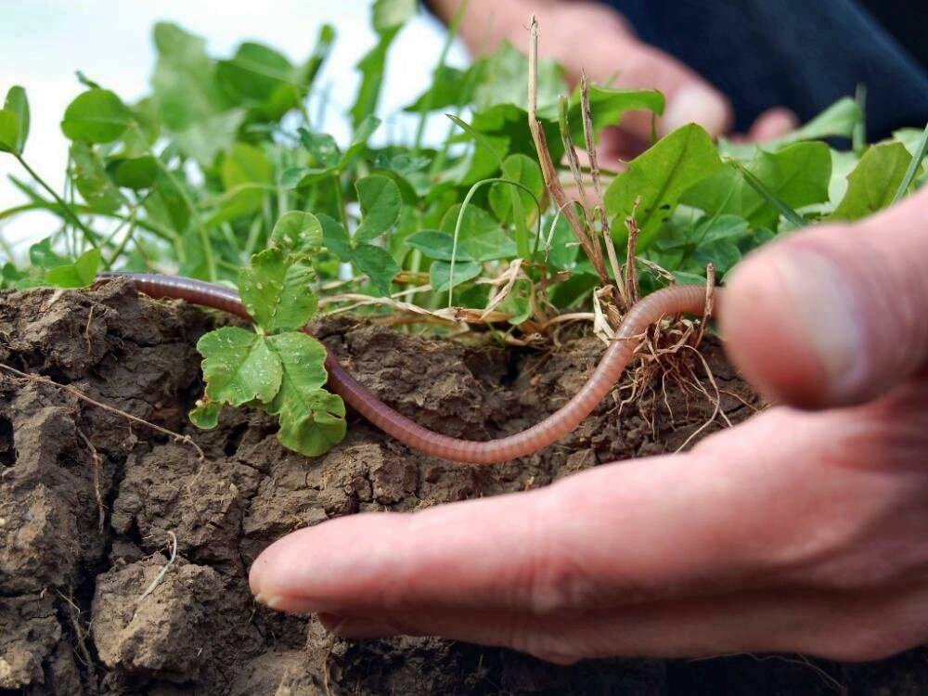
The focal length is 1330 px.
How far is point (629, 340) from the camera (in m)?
0.22
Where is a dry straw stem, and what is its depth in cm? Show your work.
Position in the image: (548, 163)
Edge pixels: (532, 15), (600, 282)
Size in pixels = √((600 - 532)² + (282 - 15)²) = 276 px
True size ≈ 4.6 cm
Depth = focal length · true size / size in pixels = 1330 · 4.6 / 276 = 22.2 cm
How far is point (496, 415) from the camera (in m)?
0.23
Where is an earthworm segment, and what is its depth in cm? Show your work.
Position in the image: (424, 435)
Edge pixels: (99, 277), (716, 305)
Size in pixels = √((716 - 99)² + (305 - 277)²) = 618 px
True size ≈ 10.2 cm
Depth = focal length · true size / size in pixels = 1330 · 10.2 / 618 = 22.0 cm
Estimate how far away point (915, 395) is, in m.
0.15
